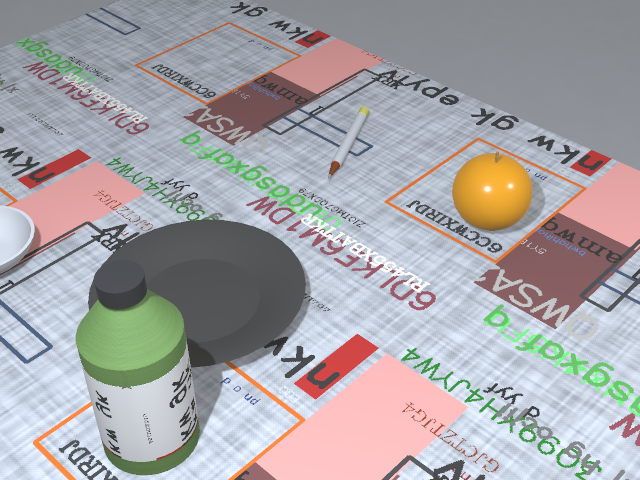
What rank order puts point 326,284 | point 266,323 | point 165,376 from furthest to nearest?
point 326,284, point 266,323, point 165,376

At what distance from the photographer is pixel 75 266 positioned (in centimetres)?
78.8

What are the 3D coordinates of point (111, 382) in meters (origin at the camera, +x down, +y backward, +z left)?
(0.087, -0.563, 0.128)

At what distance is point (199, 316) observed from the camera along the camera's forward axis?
73.3 cm

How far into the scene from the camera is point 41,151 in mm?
922

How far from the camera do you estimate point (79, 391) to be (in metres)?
0.680

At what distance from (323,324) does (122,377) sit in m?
0.211

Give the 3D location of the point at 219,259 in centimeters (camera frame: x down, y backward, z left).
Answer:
(1.7, -78.6, 8.6)

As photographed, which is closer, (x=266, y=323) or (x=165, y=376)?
(x=165, y=376)

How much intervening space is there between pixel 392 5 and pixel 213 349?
260.0 cm

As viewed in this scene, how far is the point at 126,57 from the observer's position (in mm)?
1068

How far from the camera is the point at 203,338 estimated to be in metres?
0.715

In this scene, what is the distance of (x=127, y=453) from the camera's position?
609 mm

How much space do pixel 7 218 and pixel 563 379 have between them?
490 millimetres

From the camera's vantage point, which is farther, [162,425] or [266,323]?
[266,323]

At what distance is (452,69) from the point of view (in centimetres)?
278.4

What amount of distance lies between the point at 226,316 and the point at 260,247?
78 millimetres
